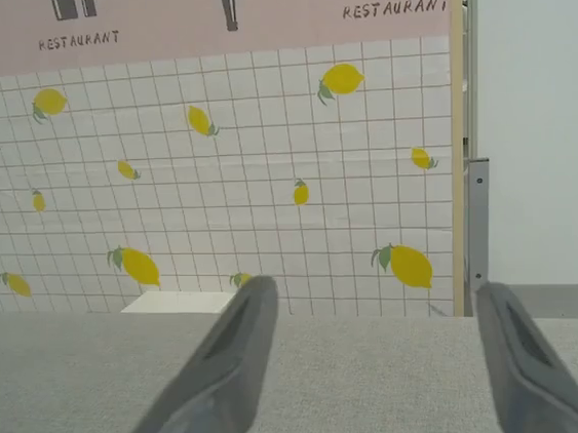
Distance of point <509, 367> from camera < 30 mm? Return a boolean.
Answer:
False
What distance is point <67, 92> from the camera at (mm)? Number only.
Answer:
1100
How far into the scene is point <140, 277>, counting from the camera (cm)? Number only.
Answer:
120.5
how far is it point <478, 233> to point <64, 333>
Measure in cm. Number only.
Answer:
80.8
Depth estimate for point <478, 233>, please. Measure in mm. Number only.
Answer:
1038
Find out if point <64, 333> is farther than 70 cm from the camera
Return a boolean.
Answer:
False
